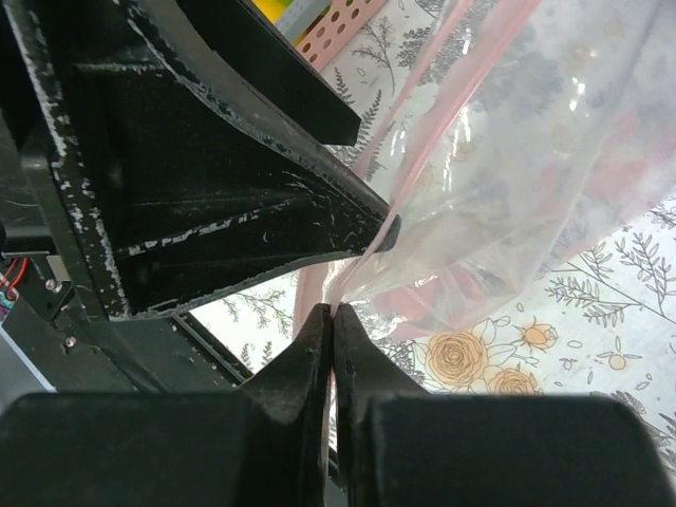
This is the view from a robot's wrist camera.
Q1. The surface at x=485, y=230 and the surface at x=38, y=278: which is further from the camera?
A1. The surface at x=38, y=278, it's more distant.

Q2. The surface at x=503, y=115 and the surface at x=45, y=278: which is further from the camera?
A2. The surface at x=45, y=278, it's more distant.

Q3. The surface at x=8, y=189 and the surface at x=472, y=144: which is further from the camera?
A3. The surface at x=472, y=144, it's more distant.

